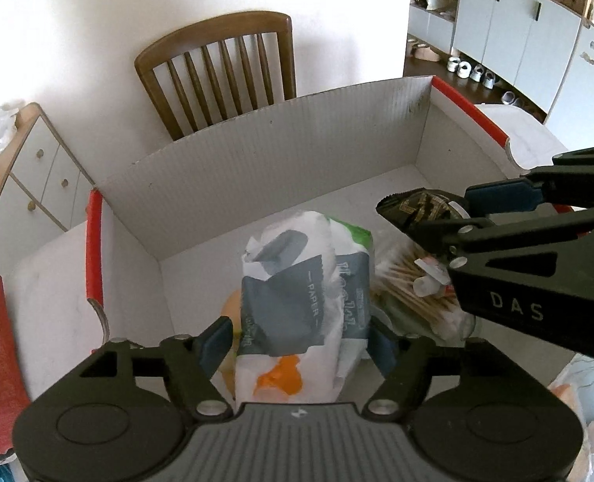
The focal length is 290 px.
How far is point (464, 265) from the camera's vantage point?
8.5cm

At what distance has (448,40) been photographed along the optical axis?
68.67 inches

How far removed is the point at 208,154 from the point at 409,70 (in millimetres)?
2280

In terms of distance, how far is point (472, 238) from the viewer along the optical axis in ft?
0.313

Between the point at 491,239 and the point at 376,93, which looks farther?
the point at 376,93

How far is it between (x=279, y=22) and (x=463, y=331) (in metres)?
0.818

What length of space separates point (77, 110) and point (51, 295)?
28.92 inches

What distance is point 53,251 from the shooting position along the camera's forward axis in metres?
0.275

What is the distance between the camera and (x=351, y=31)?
0.801 meters

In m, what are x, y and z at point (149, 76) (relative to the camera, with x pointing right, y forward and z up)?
(-0.412, 0.648, 0.464)

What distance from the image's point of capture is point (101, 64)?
58.1cm

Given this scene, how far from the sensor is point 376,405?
0.059 m

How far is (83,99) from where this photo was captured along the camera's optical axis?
63.1cm

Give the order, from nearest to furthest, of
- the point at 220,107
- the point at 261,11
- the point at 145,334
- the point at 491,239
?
1. the point at 491,239
2. the point at 145,334
3. the point at 261,11
4. the point at 220,107

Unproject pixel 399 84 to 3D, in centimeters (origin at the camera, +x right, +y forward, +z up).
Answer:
(7.8, 19.1, 12.1)

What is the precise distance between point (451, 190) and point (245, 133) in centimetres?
18.4

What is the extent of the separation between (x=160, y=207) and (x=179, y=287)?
0.074 meters

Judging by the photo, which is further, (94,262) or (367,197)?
(367,197)

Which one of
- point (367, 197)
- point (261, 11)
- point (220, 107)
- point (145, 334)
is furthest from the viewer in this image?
point (220, 107)

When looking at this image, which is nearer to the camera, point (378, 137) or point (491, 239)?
point (491, 239)

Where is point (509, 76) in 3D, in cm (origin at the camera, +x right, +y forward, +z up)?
(150.1, 141.1, 118.8)

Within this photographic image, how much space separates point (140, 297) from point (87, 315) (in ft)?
0.382

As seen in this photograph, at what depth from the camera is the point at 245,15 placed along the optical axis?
0.617 m
